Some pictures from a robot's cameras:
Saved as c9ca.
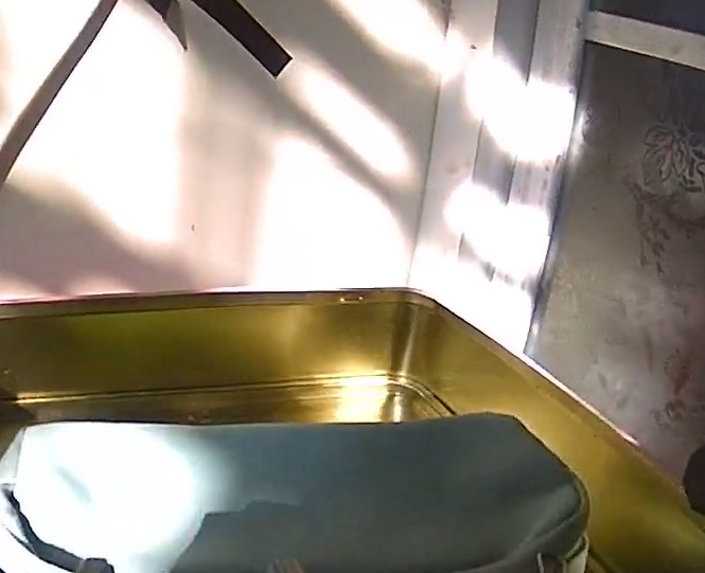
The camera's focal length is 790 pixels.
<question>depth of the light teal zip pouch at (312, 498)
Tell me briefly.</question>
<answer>Around 274mm.</answer>
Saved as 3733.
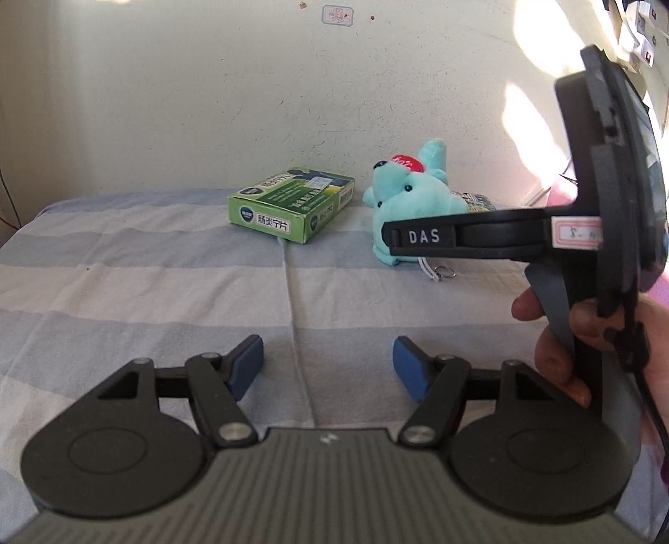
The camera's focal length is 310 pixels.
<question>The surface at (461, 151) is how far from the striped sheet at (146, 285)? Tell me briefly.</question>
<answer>~388mm</answer>
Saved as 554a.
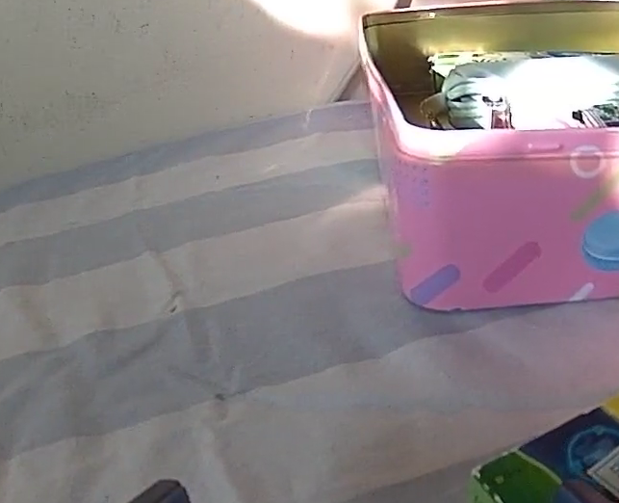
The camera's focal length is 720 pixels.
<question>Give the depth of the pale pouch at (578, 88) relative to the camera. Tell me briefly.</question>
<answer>Close to 355mm.</answer>
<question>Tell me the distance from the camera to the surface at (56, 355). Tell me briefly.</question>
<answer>281mm or so.</answer>
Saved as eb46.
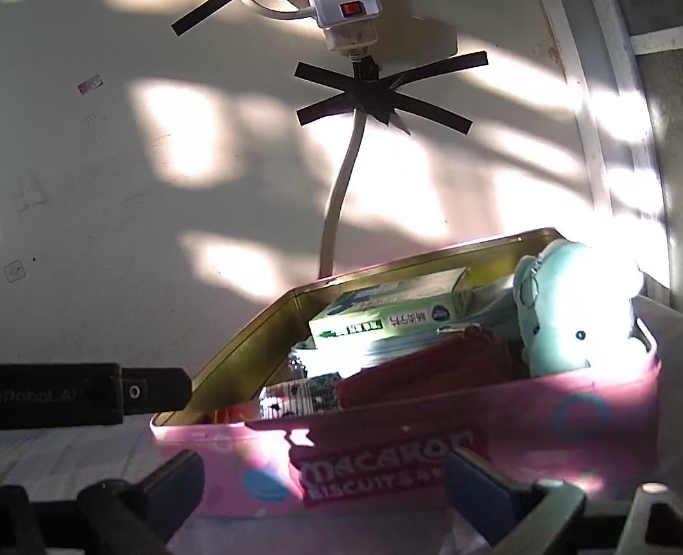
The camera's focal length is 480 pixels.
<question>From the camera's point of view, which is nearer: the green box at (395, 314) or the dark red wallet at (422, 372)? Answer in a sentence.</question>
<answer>The dark red wallet is closest.</answer>
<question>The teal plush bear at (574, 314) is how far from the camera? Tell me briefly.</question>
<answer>220mm, roughly.</answer>
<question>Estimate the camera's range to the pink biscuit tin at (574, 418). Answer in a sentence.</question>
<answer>Its depth is about 195mm.</answer>
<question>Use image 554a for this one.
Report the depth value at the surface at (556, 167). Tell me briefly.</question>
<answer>Somewhere near 240mm.</answer>
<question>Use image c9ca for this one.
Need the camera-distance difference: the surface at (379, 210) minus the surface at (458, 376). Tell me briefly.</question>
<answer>Around 149mm deeper.</answer>
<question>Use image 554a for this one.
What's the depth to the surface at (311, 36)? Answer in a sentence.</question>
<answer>It's 520mm away.</answer>
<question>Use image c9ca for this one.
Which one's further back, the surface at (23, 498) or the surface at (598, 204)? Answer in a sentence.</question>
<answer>The farther one is the surface at (598, 204).</answer>
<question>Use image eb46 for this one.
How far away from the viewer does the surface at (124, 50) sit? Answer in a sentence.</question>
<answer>It's about 482mm away.</answer>
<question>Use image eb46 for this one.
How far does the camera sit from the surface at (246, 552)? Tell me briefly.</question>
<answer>Maybe 238mm.</answer>
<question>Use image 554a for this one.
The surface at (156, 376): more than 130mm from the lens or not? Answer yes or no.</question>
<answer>Yes</answer>
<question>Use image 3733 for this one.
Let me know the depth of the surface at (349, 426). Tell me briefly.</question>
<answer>130mm or so.</answer>
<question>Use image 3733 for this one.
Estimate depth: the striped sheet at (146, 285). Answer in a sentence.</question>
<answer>It's about 199mm away.</answer>
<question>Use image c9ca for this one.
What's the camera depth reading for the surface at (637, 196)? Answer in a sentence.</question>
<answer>The depth is 544mm.</answer>
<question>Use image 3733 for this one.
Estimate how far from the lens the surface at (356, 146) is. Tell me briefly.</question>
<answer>Roughly 354mm.</answer>
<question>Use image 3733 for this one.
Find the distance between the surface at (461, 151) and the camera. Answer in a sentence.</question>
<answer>The depth is 365mm.</answer>
